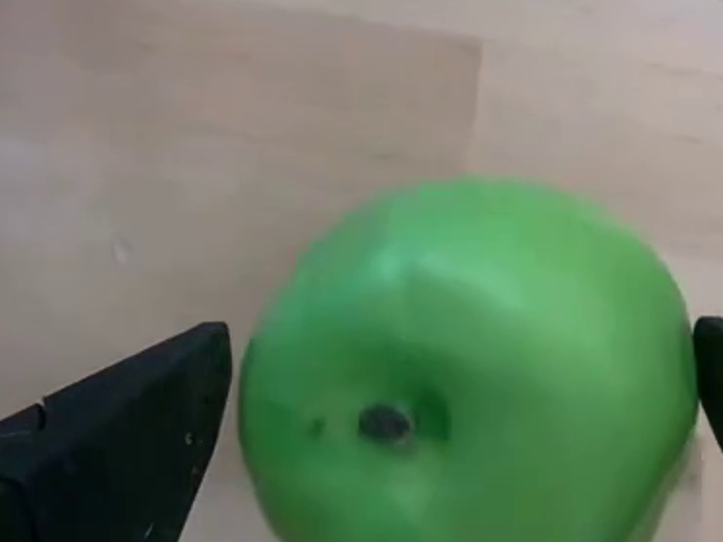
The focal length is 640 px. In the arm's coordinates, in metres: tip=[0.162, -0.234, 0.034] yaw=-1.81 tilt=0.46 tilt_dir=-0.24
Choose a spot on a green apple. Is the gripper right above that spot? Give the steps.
Green apple: pixel (470, 394)
Spot straight below the gripper: (478, 352)
Error right in the image ≈ -0.004 m
Error up in the image ≈ -0.004 m
Image right, in the arm's axes = (cos(yaw), sin(yaw)) = (cos(-1.81), sin(-1.81)) = (-0.237, -0.972)
Image up, in the arm's axes = (-sin(yaw), cos(yaw)) = (0.972, -0.237)
Move = error right × image right + error up × image up = -0.004 × (-0.237, -0.972) + (-0.004) × (0.972, -0.237) = (-0.003, 0.005) m
Goal = tip + move = (0.162, -0.234) + (-0.003, 0.005) = (0.159, -0.229) m
Length of the move = √((-0.003)² + 0.005²) = 0.006 m
Lined up (within 0.02 m)? 0.006 < 0.02, so yes
